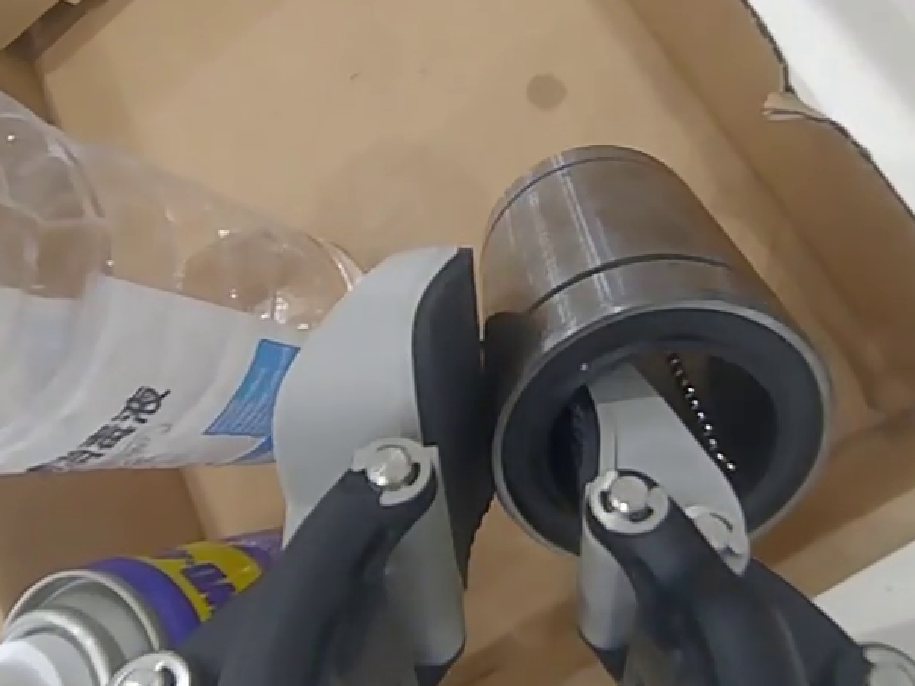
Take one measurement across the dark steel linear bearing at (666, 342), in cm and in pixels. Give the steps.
Real span: about 5.1 cm
Opposite edges: (485, 358), (803, 331)
Apparent span = sqrt((803 - 485)^2 + (358 - 331)^2) = 319 px
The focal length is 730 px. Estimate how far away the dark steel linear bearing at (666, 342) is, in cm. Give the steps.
Distance from the camera = focal length * real span / apparent span = 730 * 5.1 / 319 = 11.7 cm
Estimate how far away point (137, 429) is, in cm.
13.2
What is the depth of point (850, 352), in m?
0.181
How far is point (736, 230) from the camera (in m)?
0.195
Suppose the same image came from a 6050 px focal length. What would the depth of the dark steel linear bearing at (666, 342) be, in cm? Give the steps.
Distance from the camera = focal length * real span / apparent span = 6050 * 5.1 / 319 = 96.7 cm
